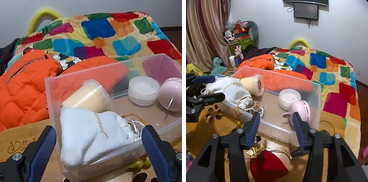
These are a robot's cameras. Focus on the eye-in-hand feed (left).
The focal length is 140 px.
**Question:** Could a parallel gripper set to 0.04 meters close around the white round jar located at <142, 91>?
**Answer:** Nope

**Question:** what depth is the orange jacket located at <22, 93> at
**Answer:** Looks like 0.313 meters.

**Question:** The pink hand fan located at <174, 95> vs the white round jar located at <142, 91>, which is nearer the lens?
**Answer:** The nearer one is the pink hand fan.

